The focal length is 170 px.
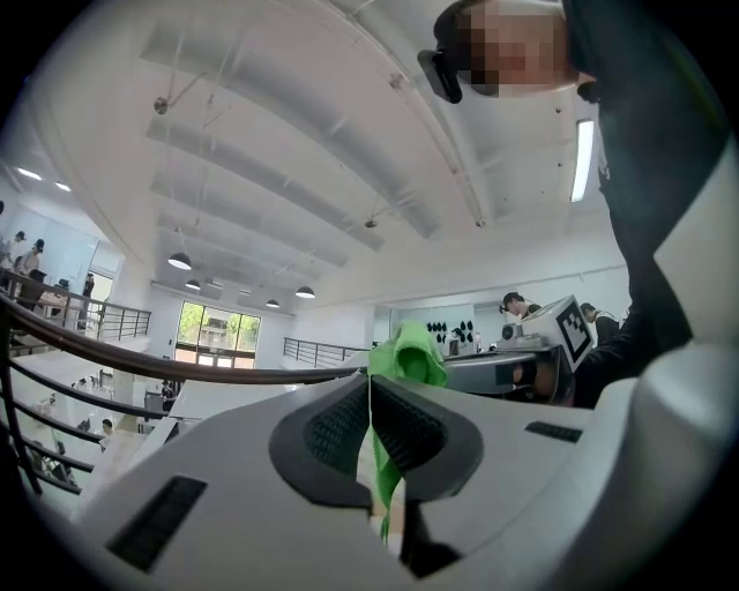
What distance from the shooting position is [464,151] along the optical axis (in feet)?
5.37

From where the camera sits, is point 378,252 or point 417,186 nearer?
point 417,186

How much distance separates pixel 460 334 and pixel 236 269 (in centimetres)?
652.2

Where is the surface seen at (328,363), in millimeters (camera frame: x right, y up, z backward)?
(-1113, -1964, -4605)

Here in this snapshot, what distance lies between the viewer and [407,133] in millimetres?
1658

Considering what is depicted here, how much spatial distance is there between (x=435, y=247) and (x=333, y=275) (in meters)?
2.95

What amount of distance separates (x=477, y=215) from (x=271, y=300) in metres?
5.82

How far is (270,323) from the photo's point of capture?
5200mm

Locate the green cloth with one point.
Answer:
(407,352)

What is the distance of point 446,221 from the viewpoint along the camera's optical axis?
10.028 feet

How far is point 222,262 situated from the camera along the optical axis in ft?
13.23

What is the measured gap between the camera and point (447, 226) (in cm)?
320.2

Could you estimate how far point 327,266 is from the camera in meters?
4.69

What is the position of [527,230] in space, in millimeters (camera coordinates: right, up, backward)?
(2785, 1097, -2362)

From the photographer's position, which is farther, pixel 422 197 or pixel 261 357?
pixel 261 357

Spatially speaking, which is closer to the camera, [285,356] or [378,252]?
[378,252]

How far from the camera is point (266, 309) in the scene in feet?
16.95

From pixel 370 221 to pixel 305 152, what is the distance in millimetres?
1372
